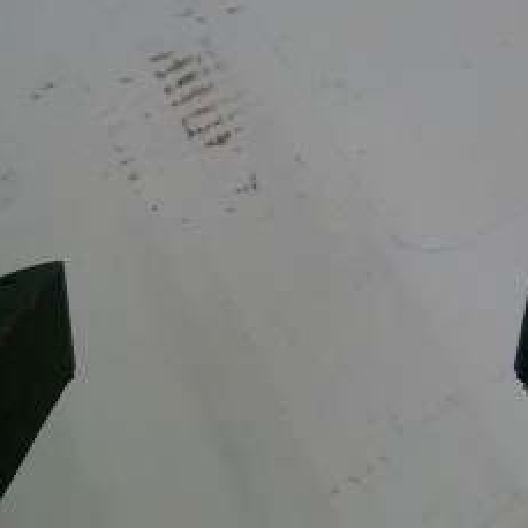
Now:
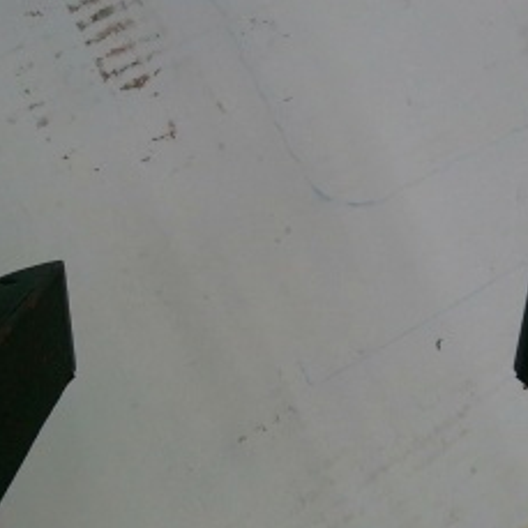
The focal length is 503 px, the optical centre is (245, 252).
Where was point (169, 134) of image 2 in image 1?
[251, 186]
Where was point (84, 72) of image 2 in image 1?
[170, 131]
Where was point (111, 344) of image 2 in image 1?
[201, 391]
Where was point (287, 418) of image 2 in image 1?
[380, 469]
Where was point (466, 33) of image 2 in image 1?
[524, 89]
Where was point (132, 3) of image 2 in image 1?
[213, 69]
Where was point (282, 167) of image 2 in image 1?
[359, 215]
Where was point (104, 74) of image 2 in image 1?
[190, 133]
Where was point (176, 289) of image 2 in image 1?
[263, 335]
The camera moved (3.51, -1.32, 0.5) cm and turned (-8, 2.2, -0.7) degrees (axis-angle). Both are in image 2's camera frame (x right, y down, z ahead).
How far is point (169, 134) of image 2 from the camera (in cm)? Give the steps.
Match in image 1: (251, 186)
Lens distortion: small
With the camera's turn undone = (251, 186) rotated by (8, -2.2, 0.7) degrees = (233, 113)
Parallax in x = 233 - 169 = 64 px
Pixels from centre = 233 - 245 = -12 px
Depth = (focal length * move right - pixels from centre * move ahead) / parallax = (503 * 3.51 - (-12) * 0.5) / 64 = (1765.53 - (-6)) / 64 = 1771.53 / 64 = 27.7 cm
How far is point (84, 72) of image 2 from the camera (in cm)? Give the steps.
Match in image 1: (170, 131)
Lens distortion: small
With the camera's turn undone = (170, 131) rotated by (8, -2.2, 0.7) degrees = (148, 51)
Parallax in x = 148 - 84 = 64 px
Pixels from centre = 148 - 245 = -97 px
Depth = (focal length * move right - pixels from centre * move ahead) / parallax = (503 * 3.51 - (-97) * 0.5) / 64 = (1765.53 - (-48.5)) / 64 = 1814.03 / 64 = 28.3 cm
